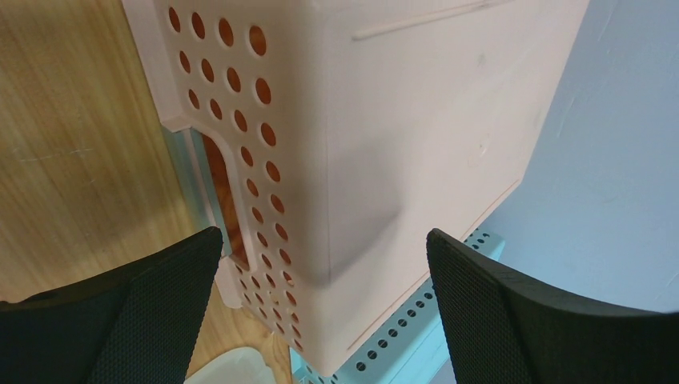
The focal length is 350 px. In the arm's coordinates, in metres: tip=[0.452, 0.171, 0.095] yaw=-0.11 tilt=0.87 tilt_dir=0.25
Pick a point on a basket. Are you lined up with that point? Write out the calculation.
Basket: pixel (366, 103)
Spot straight below the gripper: (322, 235)
Error right in the picture ≈ 0.008 m
Error up in the picture ≈ 0.060 m
Picture right, in the arm's axes = (cos(yaw), sin(yaw)) = (cos(-0.11), sin(-0.11)) = (0.994, -0.110)
Picture up, in the arm's axes = (-sin(yaw), cos(yaw)) = (0.110, 0.994)
Move = error right × picture right + error up × picture up = 0.008 × (0.994, -0.110) + 0.060 × (0.110, 0.994) = (0.015, 0.059) m
Target = tip + move = (0.452, 0.171) + (0.015, 0.059) = (0.467, 0.230) m
Distance to move = √(0.015² + 0.059²) = 0.061 m
Lined up (within 0.02 m)? 0.061 ≥ 0.02, so no
